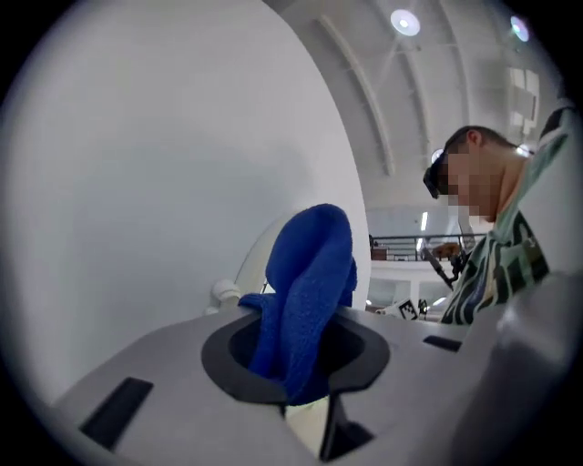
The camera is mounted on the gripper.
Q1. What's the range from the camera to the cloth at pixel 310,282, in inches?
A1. Approximately 3.3 inches.

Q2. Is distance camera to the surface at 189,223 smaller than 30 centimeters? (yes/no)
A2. Yes.

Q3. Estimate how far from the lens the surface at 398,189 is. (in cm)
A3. Approximately 431.0 centimeters.

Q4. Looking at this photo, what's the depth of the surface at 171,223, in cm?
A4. Approximately 19.1 centimeters.

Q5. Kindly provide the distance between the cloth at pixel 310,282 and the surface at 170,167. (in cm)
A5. Approximately 28.9 centimeters.

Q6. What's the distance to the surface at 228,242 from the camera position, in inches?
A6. Approximately 10.8 inches.

